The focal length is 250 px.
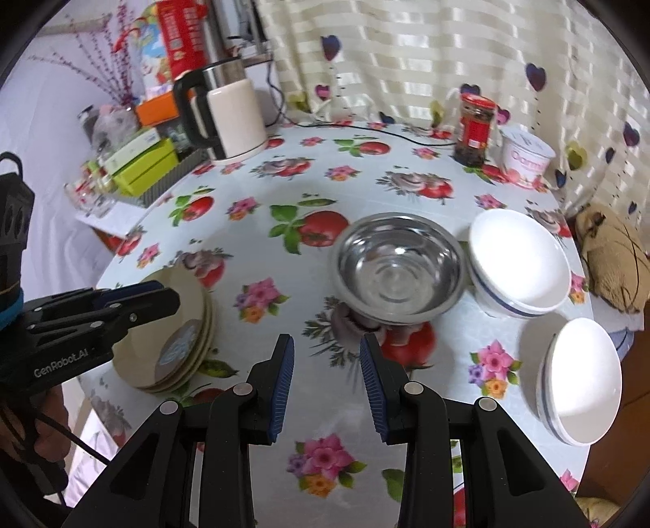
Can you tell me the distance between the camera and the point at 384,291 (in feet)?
0.802

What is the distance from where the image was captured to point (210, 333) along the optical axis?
0.728ft

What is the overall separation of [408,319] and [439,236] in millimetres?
98

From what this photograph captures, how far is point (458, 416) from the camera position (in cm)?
6.5

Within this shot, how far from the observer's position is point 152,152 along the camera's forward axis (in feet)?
1.406

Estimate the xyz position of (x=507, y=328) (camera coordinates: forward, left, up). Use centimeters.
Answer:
(19.6, -18.2, -5.2)

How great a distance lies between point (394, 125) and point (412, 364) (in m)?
0.542

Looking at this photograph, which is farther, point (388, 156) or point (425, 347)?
point (388, 156)

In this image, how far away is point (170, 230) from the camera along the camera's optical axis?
37.0 cm

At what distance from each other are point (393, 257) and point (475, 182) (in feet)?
0.788

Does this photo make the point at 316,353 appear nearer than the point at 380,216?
Yes

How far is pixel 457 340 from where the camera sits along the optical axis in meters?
0.202

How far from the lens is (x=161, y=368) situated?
191 millimetres

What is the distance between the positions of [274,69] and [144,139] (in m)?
0.344

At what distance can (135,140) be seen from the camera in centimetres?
38.3

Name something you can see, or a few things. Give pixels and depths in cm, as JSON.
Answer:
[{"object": "striped white bowl", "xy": [520, 260], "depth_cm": 19.3}, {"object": "plates", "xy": [183, 337], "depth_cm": 20.9}, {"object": "steel bowl", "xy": [396, 266], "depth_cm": 26.0}, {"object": "red-lidded jar", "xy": [475, 128], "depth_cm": 31.1}, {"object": "kettle", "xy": [232, 118], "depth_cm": 41.0}]

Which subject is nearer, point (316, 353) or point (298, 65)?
point (316, 353)

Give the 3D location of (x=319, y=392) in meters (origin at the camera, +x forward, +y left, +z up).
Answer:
(0.194, 0.004, -0.098)
